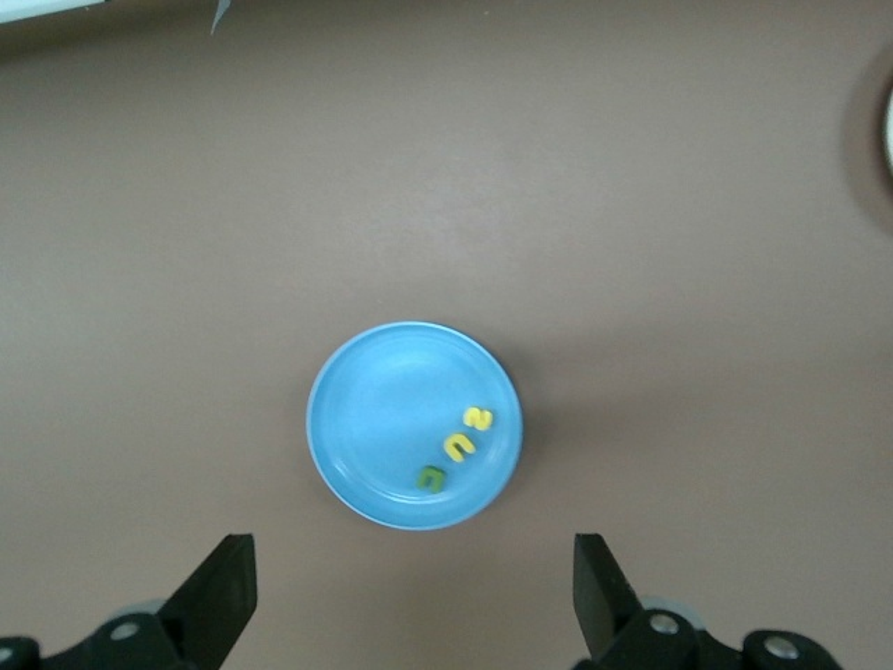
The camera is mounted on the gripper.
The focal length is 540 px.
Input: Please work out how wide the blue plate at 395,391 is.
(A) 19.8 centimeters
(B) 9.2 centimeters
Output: (A) 19.8 centimeters
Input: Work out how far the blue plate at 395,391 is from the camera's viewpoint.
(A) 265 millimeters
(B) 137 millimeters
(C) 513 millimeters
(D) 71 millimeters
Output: (C) 513 millimeters
